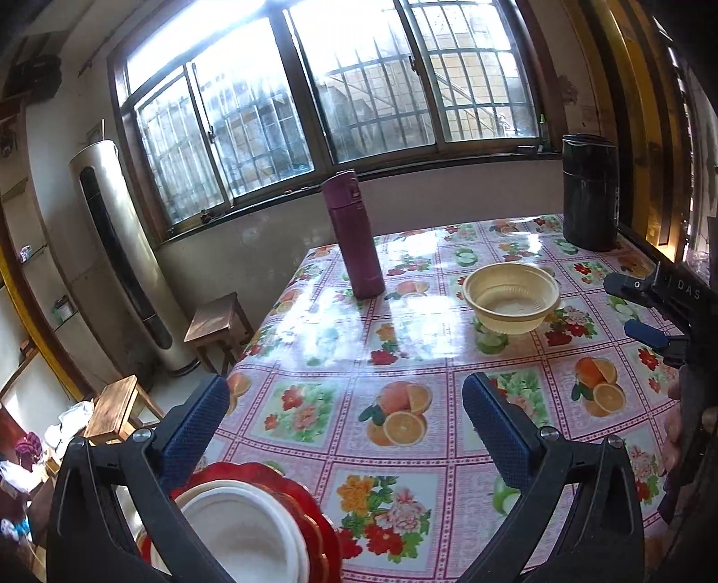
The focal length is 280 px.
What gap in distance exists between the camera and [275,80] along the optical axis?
1150mm

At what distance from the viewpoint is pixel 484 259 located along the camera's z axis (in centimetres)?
50.5

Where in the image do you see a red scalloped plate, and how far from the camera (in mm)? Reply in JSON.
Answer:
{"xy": [310, 507], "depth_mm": 170}

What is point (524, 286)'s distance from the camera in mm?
368

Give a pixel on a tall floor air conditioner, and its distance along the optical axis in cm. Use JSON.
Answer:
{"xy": [130, 256], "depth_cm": 133.6}

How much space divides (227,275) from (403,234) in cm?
135.7

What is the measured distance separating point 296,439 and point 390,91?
157.6cm

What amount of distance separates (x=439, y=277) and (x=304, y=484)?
1.361 feet

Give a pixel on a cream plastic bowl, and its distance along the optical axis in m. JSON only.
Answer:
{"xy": [512, 298], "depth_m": 0.378}

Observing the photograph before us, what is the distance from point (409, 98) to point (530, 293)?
4.398 feet

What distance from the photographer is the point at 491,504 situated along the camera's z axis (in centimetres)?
16.0

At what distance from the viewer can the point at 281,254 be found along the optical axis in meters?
1.555

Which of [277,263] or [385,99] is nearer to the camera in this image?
[385,99]

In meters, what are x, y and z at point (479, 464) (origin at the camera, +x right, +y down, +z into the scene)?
(0.125, 0.159, 0.198)

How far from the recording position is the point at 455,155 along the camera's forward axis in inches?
46.05

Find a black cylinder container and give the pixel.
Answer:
(590,193)

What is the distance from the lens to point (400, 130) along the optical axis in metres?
1.298

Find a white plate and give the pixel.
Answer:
(242, 534)

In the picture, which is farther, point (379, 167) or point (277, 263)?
point (277, 263)

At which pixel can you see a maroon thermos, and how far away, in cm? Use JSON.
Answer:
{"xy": [355, 233], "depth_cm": 45.3}

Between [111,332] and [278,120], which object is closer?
[278,120]

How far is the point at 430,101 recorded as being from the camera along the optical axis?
3.515 feet

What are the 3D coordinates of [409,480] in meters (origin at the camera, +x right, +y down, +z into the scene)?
(0.060, 0.173, 0.208)
